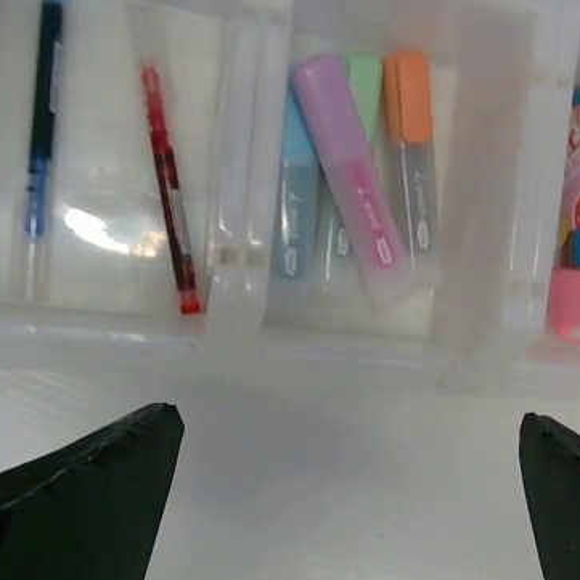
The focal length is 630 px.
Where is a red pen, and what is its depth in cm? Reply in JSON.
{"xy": [190, 306], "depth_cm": 29.8}
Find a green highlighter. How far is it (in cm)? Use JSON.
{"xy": [336, 278], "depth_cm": 31.9}
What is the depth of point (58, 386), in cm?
29.5
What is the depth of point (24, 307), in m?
0.277
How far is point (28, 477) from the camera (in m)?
0.098
